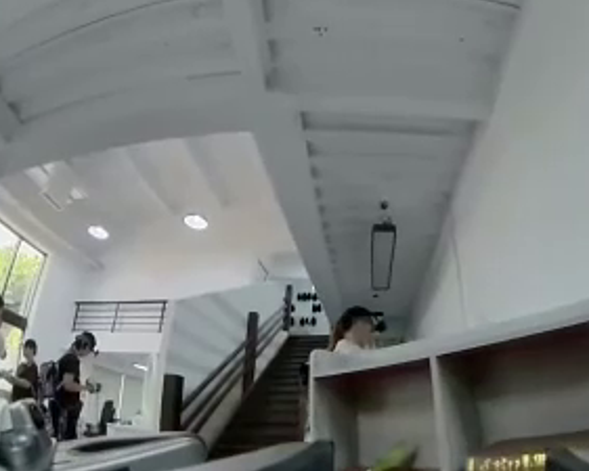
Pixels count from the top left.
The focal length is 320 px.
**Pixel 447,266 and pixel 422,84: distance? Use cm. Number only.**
143

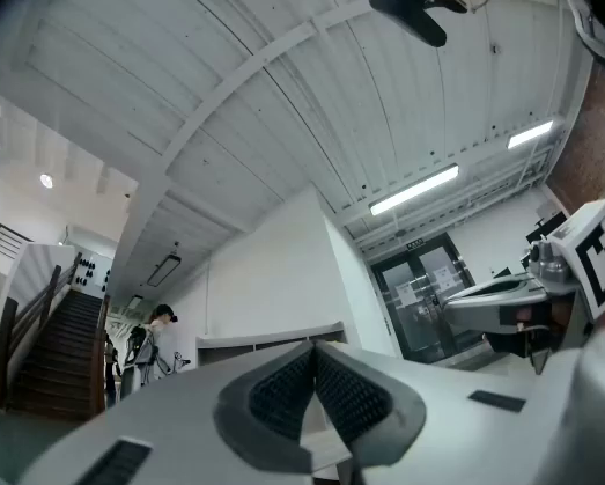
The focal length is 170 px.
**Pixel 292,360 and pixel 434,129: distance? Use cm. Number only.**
252

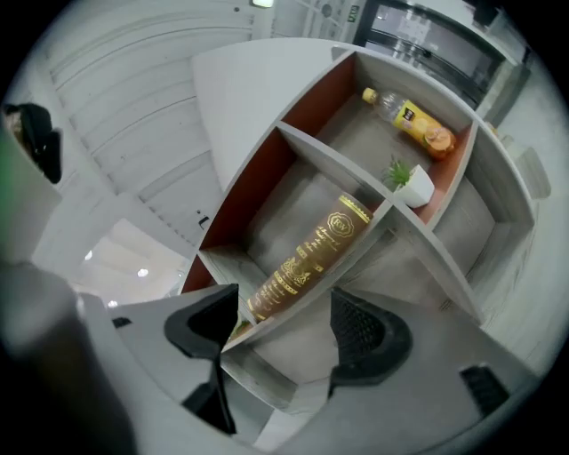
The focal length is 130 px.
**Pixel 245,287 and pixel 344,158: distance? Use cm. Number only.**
30

